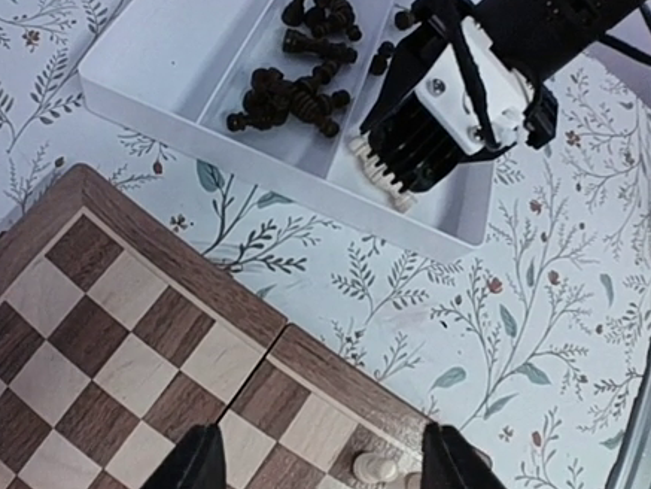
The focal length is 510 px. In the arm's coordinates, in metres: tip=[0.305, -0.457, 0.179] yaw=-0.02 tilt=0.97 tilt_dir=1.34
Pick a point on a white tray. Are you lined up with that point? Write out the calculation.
White tray: at (169, 70)
Where the gripper would land if it went straight down: (226, 440)
Error right in the picture: about -0.058 m
Error up in the picture: about 0.225 m
Picture right, in the arm's axes = (cos(yaw), sin(yaw)) = (cos(-0.02), sin(-0.02)) = (1.000, -0.020)
Picture up, in the arm's axes = (-sin(yaw), cos(yaw)) = (0.020, 1.000)
Move = error right * picture right + error up * picture up = -0.058 * (1.000, -0.020) + 0.225 * (0.020, 1.000) = (-0.054, 0.226) m
Goal = tip + move = (0.305, -0.457) + (-0.054, 0.226) = (0.251, -0.231) m
Length of the move = sqrt((-0.054)^2 + 0.226^2) = 0.232 m
Lined up (within 0.02 m)? 0.232 >= 0.02, so no
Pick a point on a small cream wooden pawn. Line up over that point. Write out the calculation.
Small cream wooden pawn: at (374, 467)
Where the gripper would land if it went straight down: (226, 440)
Error right in the picture: about 0.068 m
Error up in the picture: about -0.013 m
Picture right, in the arm's axes = (cos(yaw), sin(yaw)) = (cos(-0.02), sin(-0.02)) = (1.000, -0.020)
Picture up, in the arm's axes = (-sin(yaw), cos(yaw)) = (0.020, 1.000)
Move = error right * picture right + error up * picture up = 0.068 * (1.000, -0.020) + (-0.013) * (0.020, 1.000) = (0.068, -0.014) m
Goal = tip + move = (0.305, -0.457) + (0.068, -0.014) = (0.373, -0.471) m
Length of the move = sqrt(0.068^2 + (-0.014)^2) = 0.069 m
Lined up to begin with (within 0.02 m)? 0.069 >= 0.02, so no
